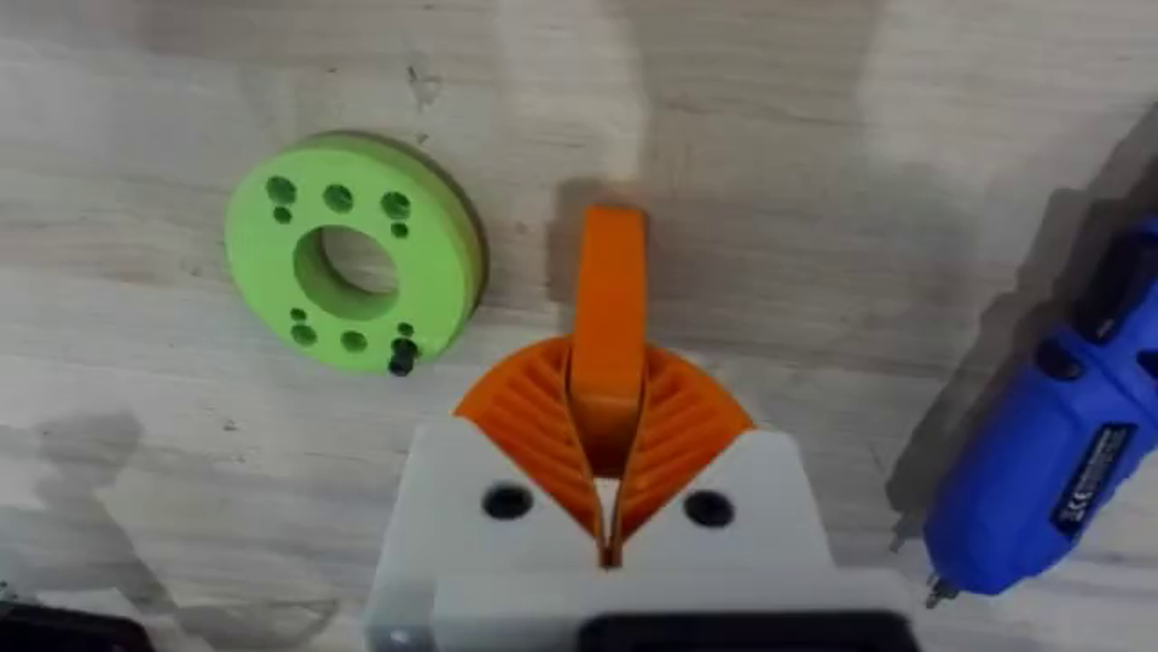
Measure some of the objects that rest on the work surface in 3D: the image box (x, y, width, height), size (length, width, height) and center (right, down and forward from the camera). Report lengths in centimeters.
1. green round disc: [226, 136, 257, 235], [8.6, 8.2, 2.0], [-7.7, -2.6, 23.7] cm

